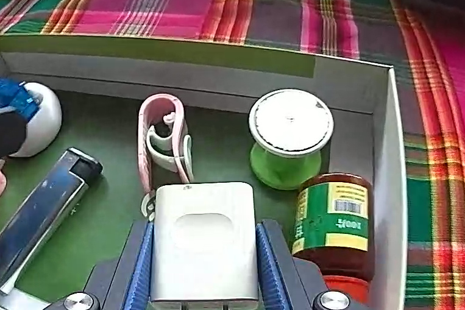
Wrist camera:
Input: If I'm facing the camera, should I look to my left or right of the lighter to find the red-capped jar?
Output: left
Input: Pulling the lighter toward the side edge of the photo it's closest to: left or right?
Output: left
Input: To push the red-capped jar off the nearer of the photo's left and right edges, which side of it do I poke, left or right?
Output: left
Input: If the green spool slid steadily leftward across the picture while the white plug adapter stayed put, would their side-to-side gap shrink at first?
Output: yes
Input: If the white plug adapter tows the green spool behind it, which way is the pair heading in the image, left or right?
Output: left
